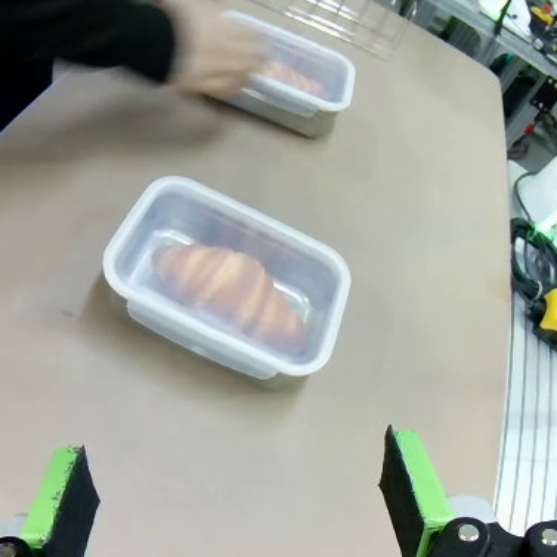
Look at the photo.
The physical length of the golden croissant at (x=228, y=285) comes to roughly 5.7 inches.
